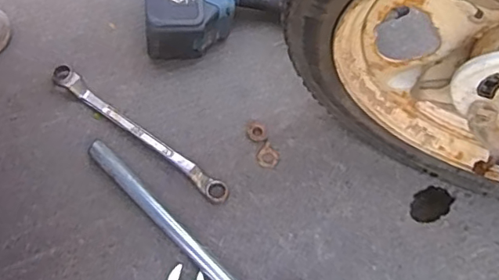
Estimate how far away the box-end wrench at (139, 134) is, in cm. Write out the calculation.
Edge pixels: (53, 70), (226, 199)
True size across the view ≈ 24.6 cm
Size in pixels = √((226 − 53)² + (199 − 70)²) = 216 px
Focal length ≈ 540 px
Depth = focal length × true size / size in pixels = 540 × 24.6 / 216 = 61.5 cm
